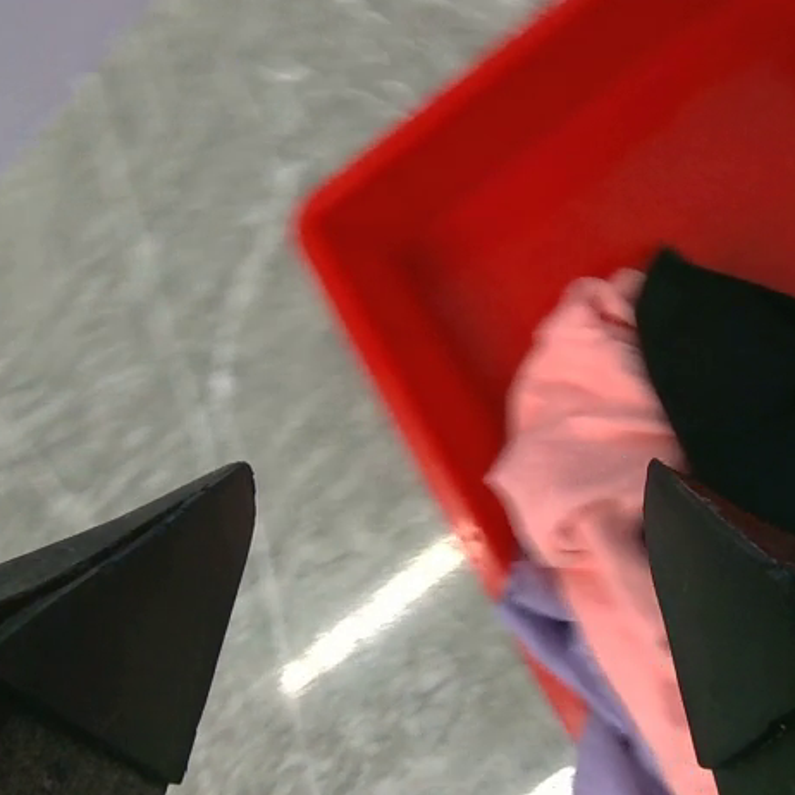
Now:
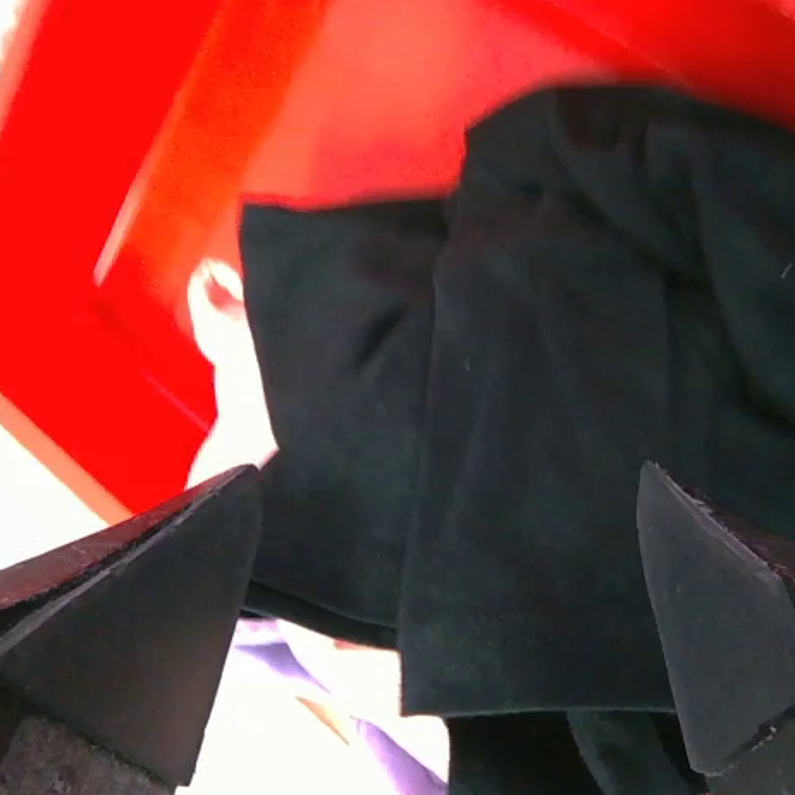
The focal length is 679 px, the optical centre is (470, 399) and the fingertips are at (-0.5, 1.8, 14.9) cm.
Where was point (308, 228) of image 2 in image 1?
[699, 283]
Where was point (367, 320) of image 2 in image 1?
[794, 388]
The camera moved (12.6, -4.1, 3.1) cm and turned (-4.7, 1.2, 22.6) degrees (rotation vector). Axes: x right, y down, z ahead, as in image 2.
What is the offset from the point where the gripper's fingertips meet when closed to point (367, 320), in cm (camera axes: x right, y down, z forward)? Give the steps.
Match in image 1: (794, 388)
Lens distortion: small
Without the rotation = (794, 388) rotated by (4.7, -1.2, -22.6) degrees = (741, 212)
Shift in x = 741 - 367 = 374 px
Pixels from centre = 741 - 470 = 271 px
Depth = (focal length * move right - pixels from centre * move ahead) / shift = (679 * 12.6 - 271 * 3.1) / 374 = (8555.4 - 840.1) / 374 = 7715.3 / 374 = 20.6 cm
Right of the camera = (x - centre x) * depth / focal length = (367 - 470) * 20.6 / 679 = -3.1 cm
Down from the camera = (y - centre y) * depth / focal length = (320 - 399) * 20.6 / 679 = -2.4 cm
Offset = (right, down, depth) - fingertips = (-3.1, -2.4, 20.6) - (-0.5, 1.8, 14.9) = (-2.6, -4.2, 5.7) cm
Between the fingers? no
